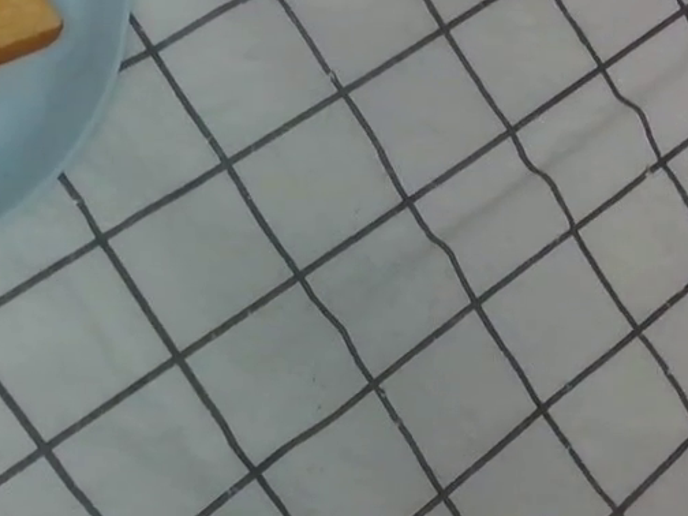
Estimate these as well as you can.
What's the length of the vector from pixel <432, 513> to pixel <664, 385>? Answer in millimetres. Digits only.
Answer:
106
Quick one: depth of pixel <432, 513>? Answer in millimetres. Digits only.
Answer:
379
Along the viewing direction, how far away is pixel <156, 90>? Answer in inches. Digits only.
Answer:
14.9
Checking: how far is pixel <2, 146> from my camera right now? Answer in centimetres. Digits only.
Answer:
34.7
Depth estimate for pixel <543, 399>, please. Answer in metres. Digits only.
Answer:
0.413
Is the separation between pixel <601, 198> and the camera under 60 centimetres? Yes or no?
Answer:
yes
